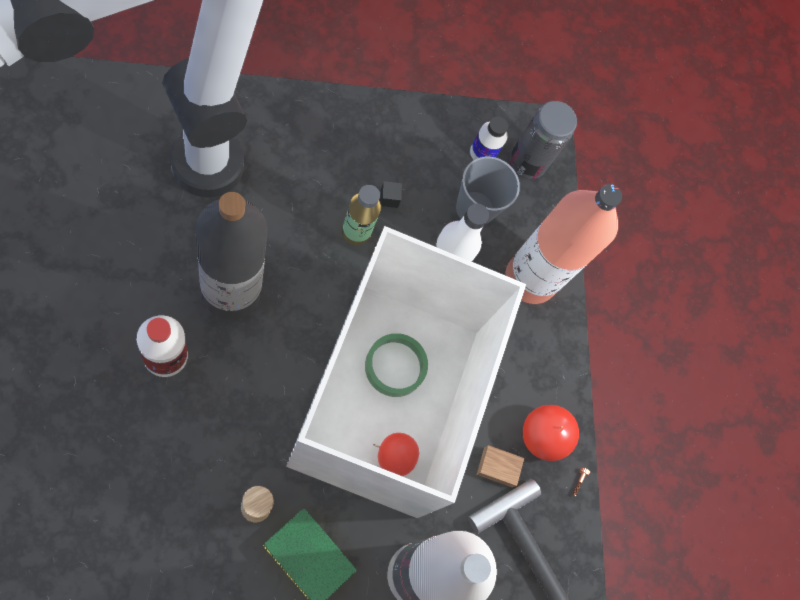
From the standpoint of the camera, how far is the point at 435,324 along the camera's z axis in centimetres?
135.2

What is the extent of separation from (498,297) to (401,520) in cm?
34.4

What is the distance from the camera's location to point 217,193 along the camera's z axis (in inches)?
52.83

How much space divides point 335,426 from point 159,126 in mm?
541

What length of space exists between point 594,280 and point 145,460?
4.601 ft

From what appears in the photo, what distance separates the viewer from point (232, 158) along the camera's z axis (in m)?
1.342

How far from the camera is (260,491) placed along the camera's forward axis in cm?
115.2

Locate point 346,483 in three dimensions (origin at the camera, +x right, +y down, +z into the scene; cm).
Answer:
(-7.2, 24.8, 119.8)

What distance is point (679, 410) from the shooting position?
7.293 feet

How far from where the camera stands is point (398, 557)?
1182mm

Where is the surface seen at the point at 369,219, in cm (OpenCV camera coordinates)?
(-4.4, -11.7, 128.3)

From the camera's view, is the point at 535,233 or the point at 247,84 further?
the point at 247,84

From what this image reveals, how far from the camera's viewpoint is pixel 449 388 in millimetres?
1324

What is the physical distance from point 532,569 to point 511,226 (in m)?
0.532

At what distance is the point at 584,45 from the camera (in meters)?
2.526

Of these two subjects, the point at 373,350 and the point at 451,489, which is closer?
the point at 451,489

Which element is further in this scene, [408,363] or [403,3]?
[403,3]

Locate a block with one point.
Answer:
(390, 194)
